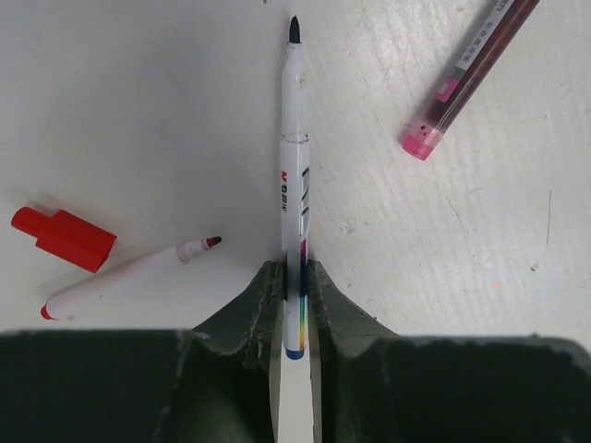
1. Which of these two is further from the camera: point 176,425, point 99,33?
point 99,33
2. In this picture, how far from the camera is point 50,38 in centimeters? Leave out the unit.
11.2
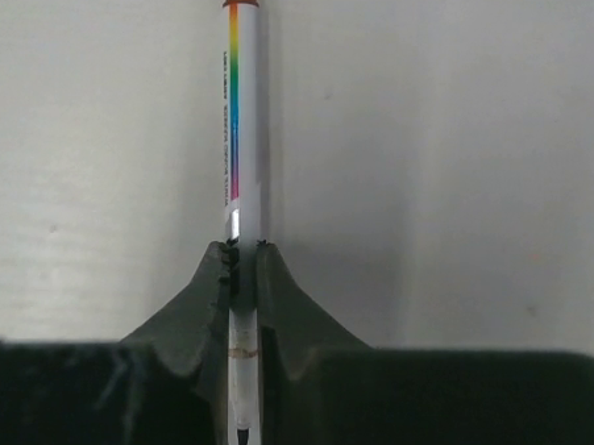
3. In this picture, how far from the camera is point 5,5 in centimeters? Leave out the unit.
14.5
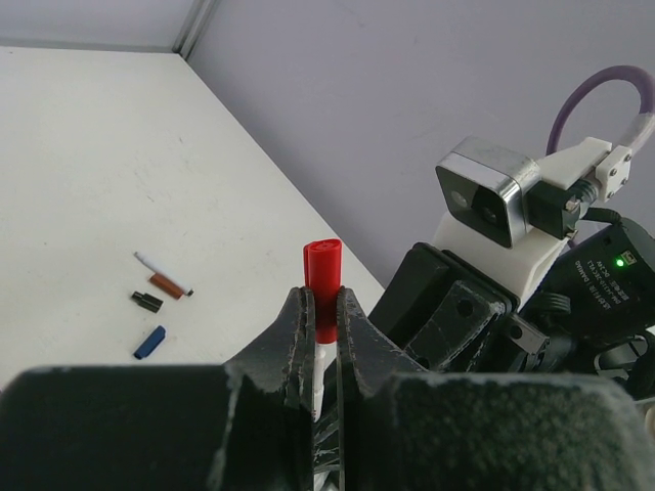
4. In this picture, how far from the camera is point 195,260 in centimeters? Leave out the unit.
54.1
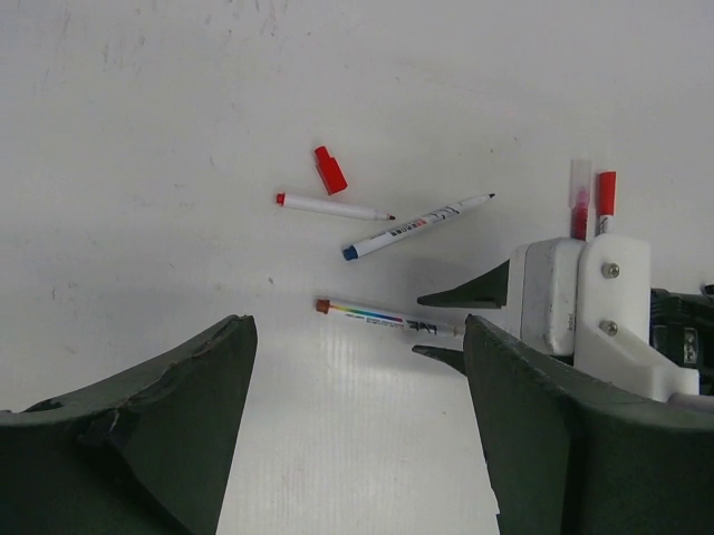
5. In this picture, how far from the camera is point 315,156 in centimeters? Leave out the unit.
32.1
